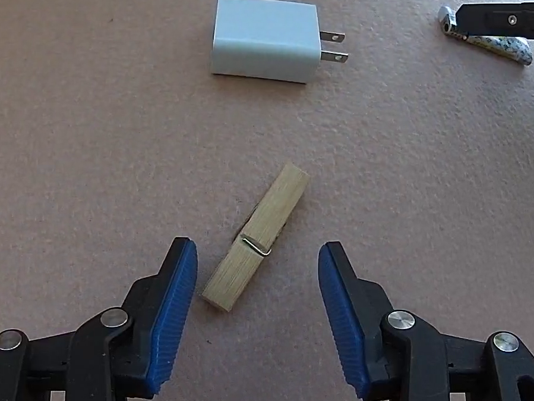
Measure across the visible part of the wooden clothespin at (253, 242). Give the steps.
Real size ~ 5.9 cm
Endpoints: (213, 306), (301, 169)
Size in pixels = sqrt((301 - 213)**2 + (306 - 169)**2) = 163 px
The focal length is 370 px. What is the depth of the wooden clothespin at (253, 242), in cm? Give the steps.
Distance = focal length * real size / size in pixels = 370 * 5.9 / 163 = 13.4 cm
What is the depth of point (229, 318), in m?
0.124
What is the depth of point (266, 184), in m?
0.147
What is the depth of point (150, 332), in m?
0.072
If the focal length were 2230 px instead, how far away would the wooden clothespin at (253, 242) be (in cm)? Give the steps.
Distance = focal length * real size / size in pixels = 2230 * 5.9 / 163 = 80.7 cm
